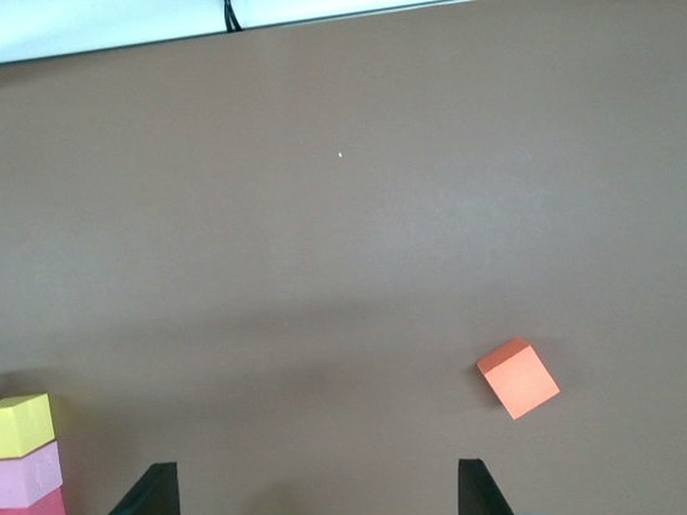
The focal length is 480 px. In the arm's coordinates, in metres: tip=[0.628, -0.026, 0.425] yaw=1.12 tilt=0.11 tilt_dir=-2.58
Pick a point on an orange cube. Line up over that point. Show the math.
Orange cube: at (520, 380)
Where the gripper would land: (372, 324)
Gap right in the image ≈ 0.166 m
Gap up in the image ≈ -0.056 m
Image right, in the arm's axes = (cos(yaw), sin(yaw)) = (cos(1.12), sin(1.12)) = (0.436, 0.900)
Image up, in the arm's axes = (-sin(yaw), cos(yaw)) = (-0.900, 0.436)
Move = gap right * image right + gap up * image up = 0.166 * (0.436, 0.900) + (-0.056) * (-0.900, 0.436) = (0.123, 0.125) m
Target = tip + move = (0.628, -0.026) + (0.123, 0.125) = (0.751, 0.099) m
Length of the move = sqrt(0.123^2 + 0.125^2) = 0.175 m
Lined up to begin with (within 0.02 m)? 0.175 >= 0.02, so no
